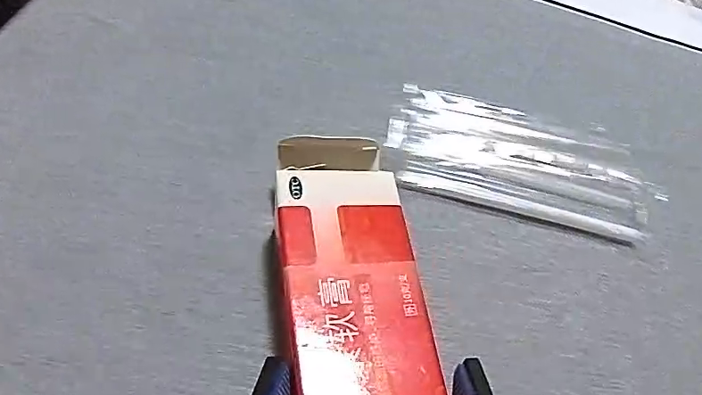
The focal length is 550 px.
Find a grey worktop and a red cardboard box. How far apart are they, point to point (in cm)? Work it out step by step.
Grey worktop: pixel (19, 279), depth ≈ 13.9 cm
Red cardboard box: pixel (364, 359), depth ≈ 12.3 cm
Gap in the image plane ≈ 10.5 cm
Depth gap = 13.9 - 12.3 = 1.6 cm
Distance = sqrt(gap in the image plane^2 + depth gap^2) = sqrt(10.5^2 + 1.6^2) = 10.6 cm
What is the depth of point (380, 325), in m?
0.13
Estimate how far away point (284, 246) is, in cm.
13.5
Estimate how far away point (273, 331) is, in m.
0.15
